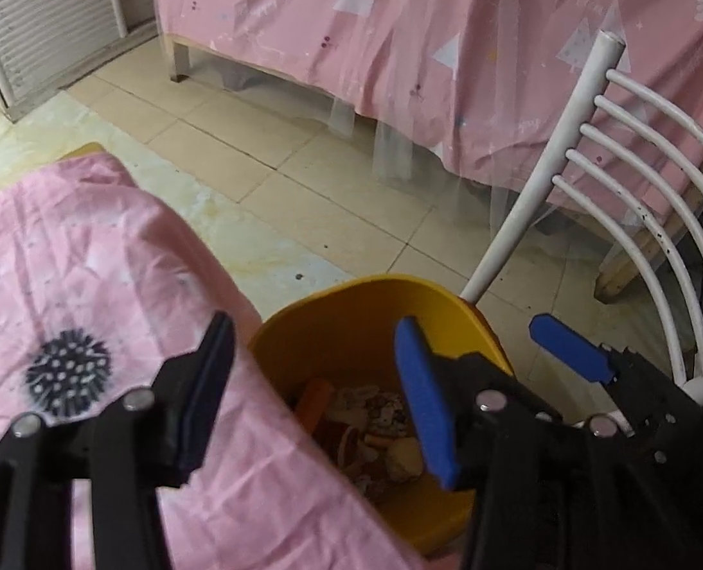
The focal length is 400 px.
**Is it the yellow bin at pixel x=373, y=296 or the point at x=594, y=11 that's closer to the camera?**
The yellow bin at pixel x=373, y=296.

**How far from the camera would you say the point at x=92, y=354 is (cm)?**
Around 16.9 cm.

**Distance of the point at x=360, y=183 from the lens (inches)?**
Around 50.6 in.

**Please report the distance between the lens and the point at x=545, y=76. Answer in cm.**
Around 84.1 cm.

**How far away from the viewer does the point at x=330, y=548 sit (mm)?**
Around 144 mm.

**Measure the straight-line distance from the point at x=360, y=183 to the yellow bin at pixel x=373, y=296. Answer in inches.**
Around 38.7 in.

